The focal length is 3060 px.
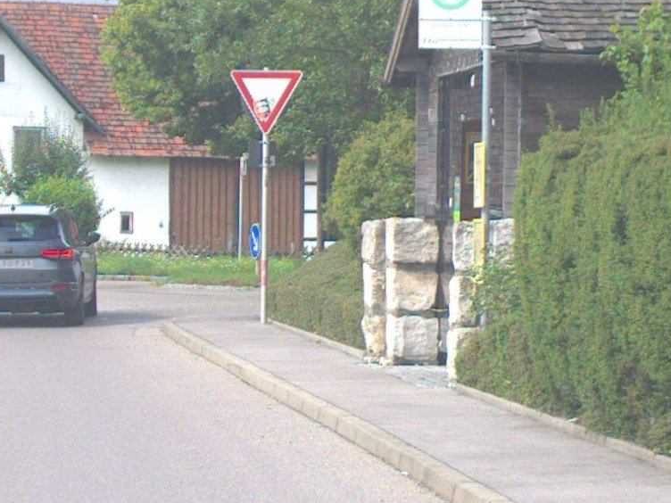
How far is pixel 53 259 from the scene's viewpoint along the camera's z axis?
39.0 metres

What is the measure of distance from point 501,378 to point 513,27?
255cm

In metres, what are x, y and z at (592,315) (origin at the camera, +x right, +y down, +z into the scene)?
(1.55, 0.39, 18.62)

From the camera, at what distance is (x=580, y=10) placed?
23892 millimetres

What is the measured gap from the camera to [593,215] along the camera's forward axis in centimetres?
1826

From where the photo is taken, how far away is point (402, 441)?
18802mm

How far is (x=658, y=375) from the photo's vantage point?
17233 mm

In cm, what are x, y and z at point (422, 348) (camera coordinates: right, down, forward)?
(77, 85, 2728)

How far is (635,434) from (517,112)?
7468 mm

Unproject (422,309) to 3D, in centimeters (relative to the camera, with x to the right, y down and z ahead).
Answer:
(78, 51, 2731)

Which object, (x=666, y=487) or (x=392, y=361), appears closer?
(x=666, y=487)

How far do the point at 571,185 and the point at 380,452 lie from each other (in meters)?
2.08

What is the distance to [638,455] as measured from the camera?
1749cm

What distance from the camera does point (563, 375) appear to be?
64.7 ft

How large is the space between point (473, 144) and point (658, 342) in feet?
36.3

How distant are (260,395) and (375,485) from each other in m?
8.17

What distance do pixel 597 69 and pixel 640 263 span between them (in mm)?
6671

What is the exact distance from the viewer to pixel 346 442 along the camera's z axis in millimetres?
20107

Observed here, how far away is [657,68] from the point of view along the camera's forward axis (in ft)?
75.5
